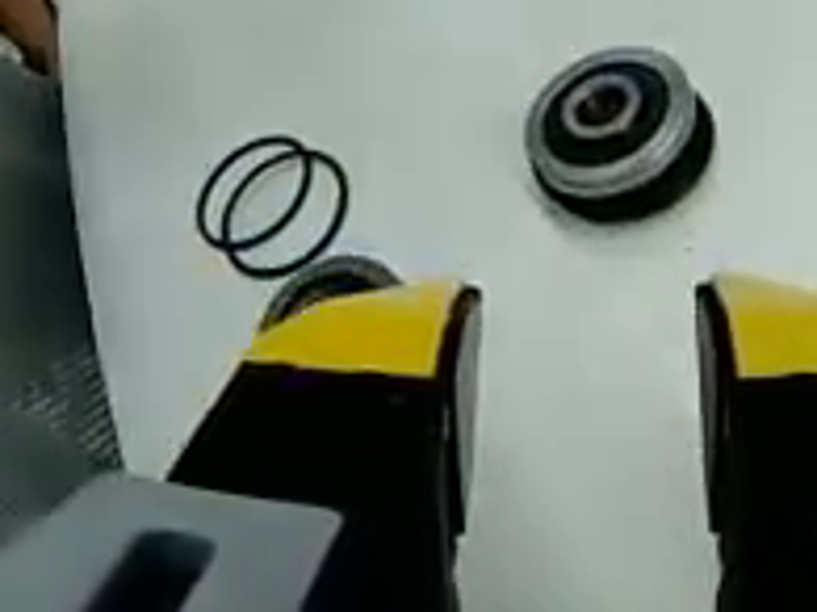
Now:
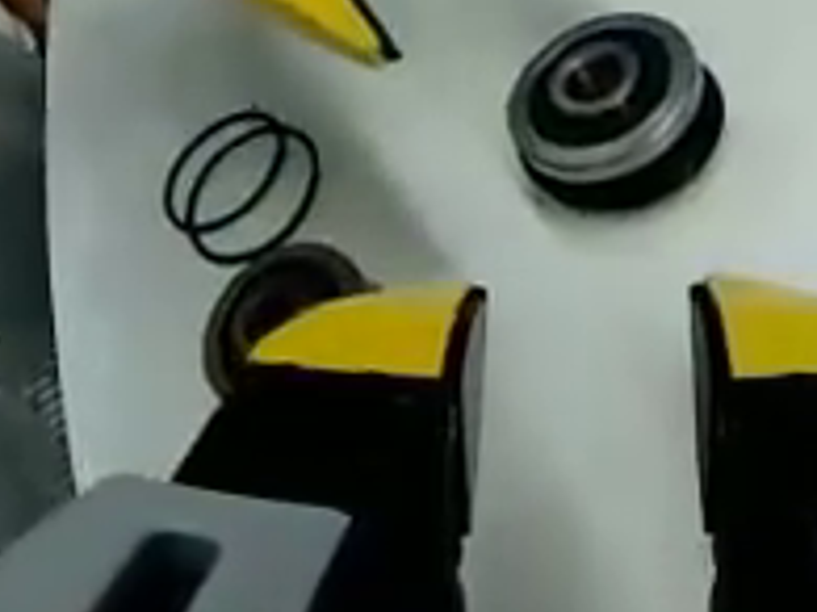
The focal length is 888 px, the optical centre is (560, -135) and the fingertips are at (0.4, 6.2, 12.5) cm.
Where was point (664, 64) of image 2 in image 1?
[662, 93]
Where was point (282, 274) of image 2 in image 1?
[318, 287]
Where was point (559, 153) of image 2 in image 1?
[570, 171]
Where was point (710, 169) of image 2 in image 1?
[704, 186]
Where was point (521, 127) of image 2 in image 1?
[536, 148]
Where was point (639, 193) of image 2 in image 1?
[642, 206]
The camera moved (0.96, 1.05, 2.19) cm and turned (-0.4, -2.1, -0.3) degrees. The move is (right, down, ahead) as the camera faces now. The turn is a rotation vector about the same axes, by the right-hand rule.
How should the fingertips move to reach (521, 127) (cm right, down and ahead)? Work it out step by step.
Same point in image 1: (536, 148)
Lens distortion: small
Corrected for the turn = (536, 148) rotated by (0.4, 2.1, 0.3) degrees = (567, 141)
Parallax in x = 567 - 521 = 46 px
Pixels from centre = 567 - 560 = 7 px
Depth = (focal length * move right - pixels from centre * move ahead) / parallax = (888 * 0.96 - 7 * 2.19) / 46 = (852.48 - 15.33) / 46 = 837.15 / 46 = 18.2 cm
Right of the camera: about -0.8 cm
Down from the camera: about 5.6 cm
From the fingertips = (right, down, depth) - fingertips = (-0.8, 5.6, 18.2) - (0.4, 6.2, 12.5) = (-1.2, -0.6, 5.7) cm
Is that point where the fingertips would close? no
